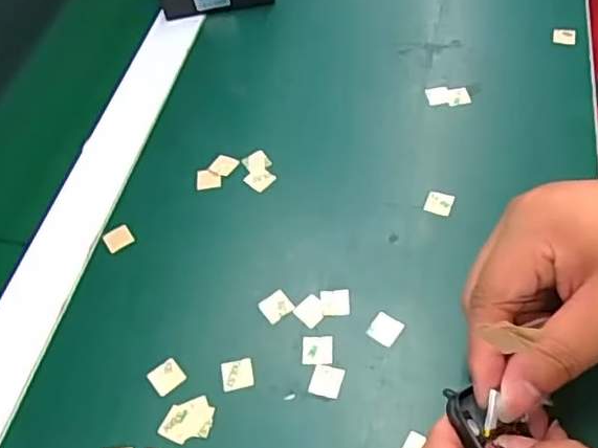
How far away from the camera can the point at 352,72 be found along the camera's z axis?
45.7cm

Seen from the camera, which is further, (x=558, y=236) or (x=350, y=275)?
(x=350, y=275)

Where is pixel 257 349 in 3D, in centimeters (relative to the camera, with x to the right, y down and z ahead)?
(-2.2, 6.6, 33.5)

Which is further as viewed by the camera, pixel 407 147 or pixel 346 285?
pixel 407 147

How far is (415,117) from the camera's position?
1.382 ft

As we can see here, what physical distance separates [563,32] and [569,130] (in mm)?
96

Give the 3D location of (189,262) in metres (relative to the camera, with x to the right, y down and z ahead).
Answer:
(-0.064, 0.022, 0.375)

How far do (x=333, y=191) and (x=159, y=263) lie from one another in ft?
0.373

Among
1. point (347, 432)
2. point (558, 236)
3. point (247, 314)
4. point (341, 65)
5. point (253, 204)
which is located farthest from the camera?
point (341, 65)

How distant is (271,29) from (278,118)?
0.102 m

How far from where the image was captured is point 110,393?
331 millimetres

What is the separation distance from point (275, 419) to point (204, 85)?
25.9 centimetres

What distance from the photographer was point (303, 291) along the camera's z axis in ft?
1.156

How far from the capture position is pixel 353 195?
0.388 metres

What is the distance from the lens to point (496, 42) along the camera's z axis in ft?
1.467

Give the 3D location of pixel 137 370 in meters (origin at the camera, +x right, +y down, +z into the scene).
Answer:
(-0.084, 0.077, 0.337)

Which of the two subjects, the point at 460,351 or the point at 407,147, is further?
the point at 407,147

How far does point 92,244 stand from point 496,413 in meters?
0.256

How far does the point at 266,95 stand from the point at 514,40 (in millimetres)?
187

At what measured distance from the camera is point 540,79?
0.420 meters

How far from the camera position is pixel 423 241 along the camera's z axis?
358 mm

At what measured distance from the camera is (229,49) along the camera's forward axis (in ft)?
1.624

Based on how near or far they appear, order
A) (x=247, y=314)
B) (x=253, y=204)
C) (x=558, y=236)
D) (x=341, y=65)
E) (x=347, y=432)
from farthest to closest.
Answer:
(x=341, y=65), (x=253, y=204), (x=247, y=314), (x=347, y=432), (x=558, y=236)
